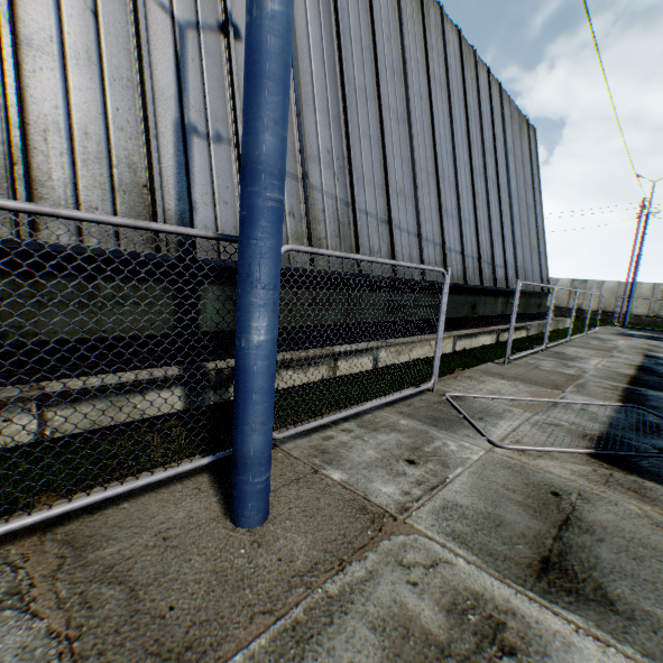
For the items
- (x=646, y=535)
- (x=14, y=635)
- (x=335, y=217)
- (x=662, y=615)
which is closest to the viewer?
(x=14, y=635)

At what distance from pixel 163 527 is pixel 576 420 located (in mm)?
5789

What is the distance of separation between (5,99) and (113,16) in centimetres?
199

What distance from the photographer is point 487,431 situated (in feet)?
15.5

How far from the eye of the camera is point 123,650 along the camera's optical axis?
70.2 inches

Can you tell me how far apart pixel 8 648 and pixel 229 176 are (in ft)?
19.4

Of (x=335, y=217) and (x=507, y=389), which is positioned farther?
(x=335, y=217)

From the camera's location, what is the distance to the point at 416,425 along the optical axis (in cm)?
483

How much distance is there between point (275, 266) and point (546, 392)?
6659 mm

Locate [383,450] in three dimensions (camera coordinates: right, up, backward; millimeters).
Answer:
(595, -1359, -4053)

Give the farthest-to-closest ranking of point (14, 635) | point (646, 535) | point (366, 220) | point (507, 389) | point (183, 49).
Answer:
point (366, 220)
point (507, 389)
point (183, 49)
point (646, 535)
point (14, 635)

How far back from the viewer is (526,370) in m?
8.73

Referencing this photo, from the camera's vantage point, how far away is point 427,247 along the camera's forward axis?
10695mm

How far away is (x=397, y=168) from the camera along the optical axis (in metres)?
9.79

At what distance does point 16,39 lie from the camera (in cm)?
421

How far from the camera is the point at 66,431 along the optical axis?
394 centimetres

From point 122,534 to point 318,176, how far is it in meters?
6.92

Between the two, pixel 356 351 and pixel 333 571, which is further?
pixel 356 351

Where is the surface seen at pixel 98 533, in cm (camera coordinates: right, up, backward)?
(-163, -142, -255)

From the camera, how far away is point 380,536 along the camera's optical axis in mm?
2668

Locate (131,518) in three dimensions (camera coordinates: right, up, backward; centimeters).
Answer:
(-149, -140, -271)

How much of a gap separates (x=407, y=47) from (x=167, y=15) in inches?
311

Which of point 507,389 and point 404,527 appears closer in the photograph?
point 404,527
